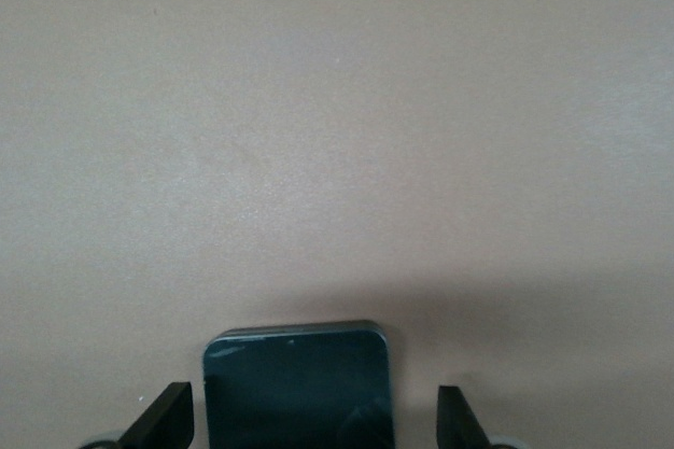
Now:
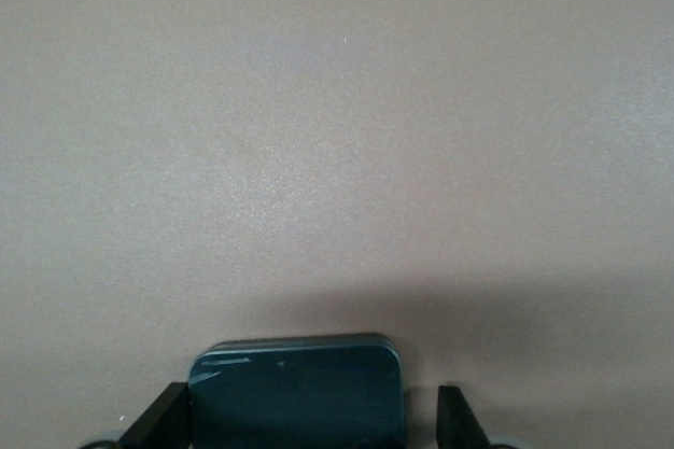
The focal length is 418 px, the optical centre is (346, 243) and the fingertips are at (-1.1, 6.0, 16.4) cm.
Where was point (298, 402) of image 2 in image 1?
[299, 380]
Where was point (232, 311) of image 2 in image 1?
[238, 302]
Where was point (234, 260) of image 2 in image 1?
[240, 256]
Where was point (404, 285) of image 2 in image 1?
[391, 278]
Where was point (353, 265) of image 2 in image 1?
[346, 260]
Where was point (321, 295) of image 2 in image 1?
[318, 287]
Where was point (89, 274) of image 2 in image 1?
[110, 270]
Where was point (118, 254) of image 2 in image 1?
[136, 252]
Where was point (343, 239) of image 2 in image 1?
[337, 237]
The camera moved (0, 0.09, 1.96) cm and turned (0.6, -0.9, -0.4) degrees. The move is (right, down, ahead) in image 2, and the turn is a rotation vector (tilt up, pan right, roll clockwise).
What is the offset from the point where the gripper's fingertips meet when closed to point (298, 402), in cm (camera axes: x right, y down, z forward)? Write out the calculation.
Match in image 1: (299, 380)
Lens distortion: small
With the camera's turn undone = (299, 380) rotated by (-0.6, 0.9, 0.4) degrees = (305, 384)
Parallax in y = 384 - 402 = -18 px
Pixels from centre = 384 - 243 = 141 px
Depth = (focal length * move down - pixels from centre * move ahead) / parallax = (418 * 0.09 - 141 * 1.96) / (-18) = (37.62 - 276.36) / (-18) = -238.74 / (-18) = 13.3 cm
Right of the camera = (x - centre x) * depth / focal length = (298 - 346) * 13.3 / 418 = -1.5 cm
Down from the camera = (y - centre y) * depth / focal length = (402 - 243) * 13.3 / 418 = 5.1 cm
From the fingertips = (right, down, depth) - fingertips = (-1.5, 5.1, 13.3) - (-1.1, 6.0, 16.4) = (-0.4, -0.9, -3.1) cm
Between the fingers? maybe
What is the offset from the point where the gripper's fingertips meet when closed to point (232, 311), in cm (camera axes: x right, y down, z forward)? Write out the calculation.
Match in image 1: (238, 302)
Lens distortion: small, but the shift is too small to rely on once the turn is undone
Depth by eye: about 15.4 cm
Right of the camera = (x - centre x) * depth / focal length = (232 - 346) * 15.4 / 418 = -4.2 cm
Down from the camera = (y - centre y) * depth / focal length = (311 - 243) * 15.4 / 418 = 2.5 cm
From the fingertips = (right, down, depth) - fingertips = (-4.2, 2.5, 15.4) - (-1.1, 6.0, 16.4) = (-3.1, -3.5, -1.0) cm
Between the fingers? no
